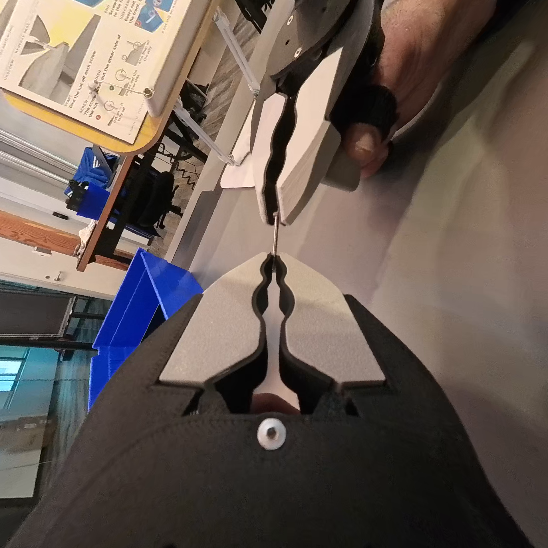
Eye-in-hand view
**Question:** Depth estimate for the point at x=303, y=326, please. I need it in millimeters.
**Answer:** ~80 mm.

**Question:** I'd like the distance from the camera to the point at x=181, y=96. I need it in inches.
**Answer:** ~148.9 in.

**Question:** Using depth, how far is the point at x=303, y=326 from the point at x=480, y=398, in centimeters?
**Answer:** ~13.3 cm.

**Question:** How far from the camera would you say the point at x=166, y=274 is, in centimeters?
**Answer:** ~35.7 cm.

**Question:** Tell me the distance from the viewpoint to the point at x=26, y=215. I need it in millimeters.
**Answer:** ~2862 mm.

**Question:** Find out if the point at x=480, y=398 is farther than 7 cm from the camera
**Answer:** Yep.

